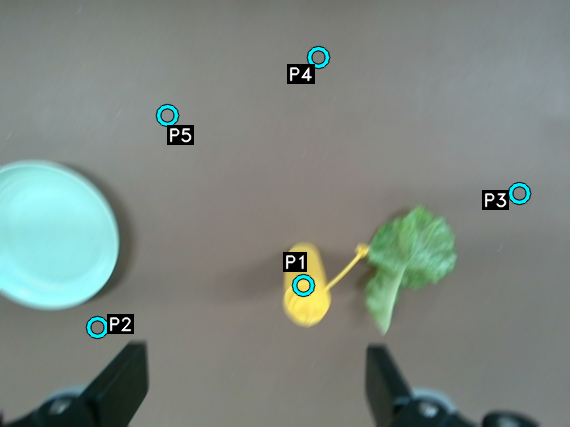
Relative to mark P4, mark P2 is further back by 0.071 meters.
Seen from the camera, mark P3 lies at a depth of 0.502 meters.
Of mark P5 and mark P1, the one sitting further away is mark P5.
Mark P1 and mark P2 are 0.347 meters apart.
